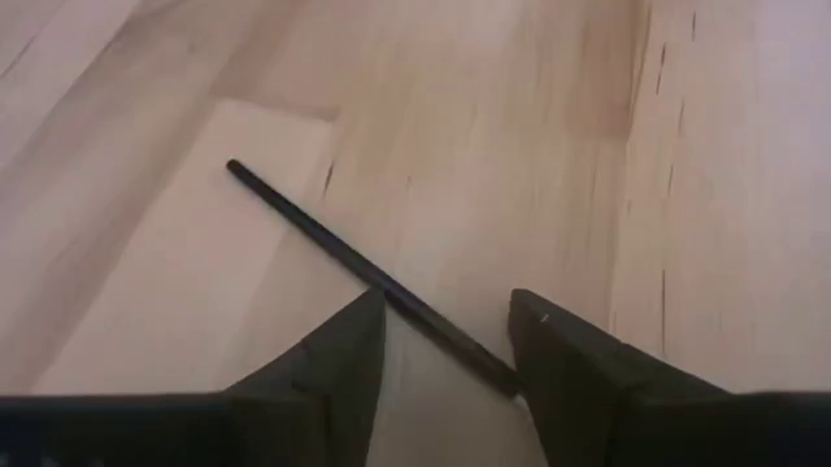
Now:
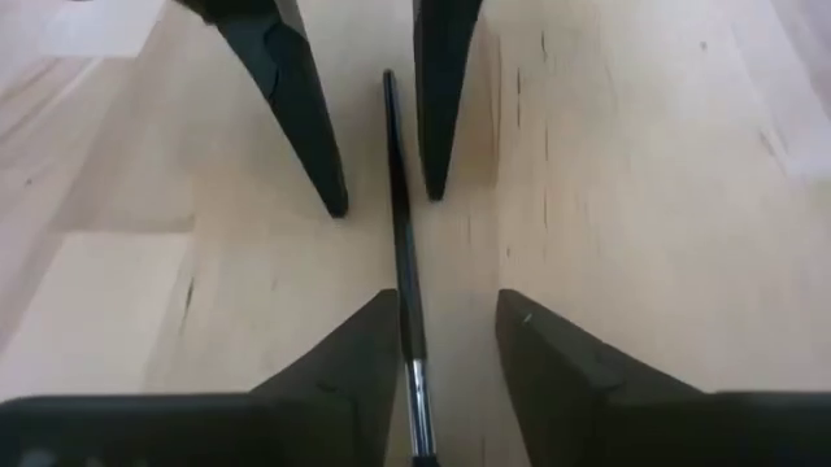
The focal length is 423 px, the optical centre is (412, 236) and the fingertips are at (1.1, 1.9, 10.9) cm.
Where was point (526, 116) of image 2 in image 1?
[665, 86]
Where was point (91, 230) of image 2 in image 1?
[243, 102]
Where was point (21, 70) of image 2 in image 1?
out of view
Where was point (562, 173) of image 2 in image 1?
[693, 148]
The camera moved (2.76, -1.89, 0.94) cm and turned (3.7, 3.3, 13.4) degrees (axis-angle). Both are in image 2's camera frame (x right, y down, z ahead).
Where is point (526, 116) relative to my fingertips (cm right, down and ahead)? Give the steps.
Match in image 1: (665, 86)
Lens distortion: small
Corrected for the turn = (665, 86) rotated by (-3.7, -3.3, -13.4) degrees = (592, 71)
Parallax in x = 592 − 526 = 66 px
Pixels from centre = 592 − 412 = 180 px
Depth = (focal length × move right − pixels from centre × move ahead) / parallax = (423 × 2.76 − 180 × 0.94) / 66 = (1167.48 − 169.2) / 66 = 998.28 / 66 = 15.1 cm
Right of the camera = (x − centre x) × depth / focal length = (526 − 412) × 15.1 / 423 = 4.1 cm
Down from the camera = (y − centre y) × depth / focal length = (116 − 236) × 15.1 / 423 = -4.3 cm
From the fingertips = (right, down, depth) − fingertips = (4.1, -4.3, 15.1) − (1.1, 1.9, 10.9) = (3.0, -6.2, 4.2) cm
Between the fingers? no
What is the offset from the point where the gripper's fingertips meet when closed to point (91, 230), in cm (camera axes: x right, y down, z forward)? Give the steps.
Match in image 1: (243, 102)
Lens distortion: small
Corrected for the turn = (243, 102) rotated by (-3.7, -3.3, -13.4) degrees = (193, 174)
Parallax in x = 193 − 91 = 102 px
Pixels from centre = 193 − 412 = -219 px
Depth = (focal length × move right − pixels from centre × move ahead) / parallax = (423 × 2.76 − (-219) × 0.94) / 102 = (1167.48 − (-205.86)) / 102 = 1373.34 / 102 = 13.5 cm
Right of the camera ≈ -10.4 cm
Down from the camera ≈ -0.2 cm
From the fingertips = (right, down, depth) − fingertips = (-10.4, -0.2, 13.5) − (1.1, 1.9, 10.9) = (-11.5, -2.1, 2.6) cm
Between the fingers? no
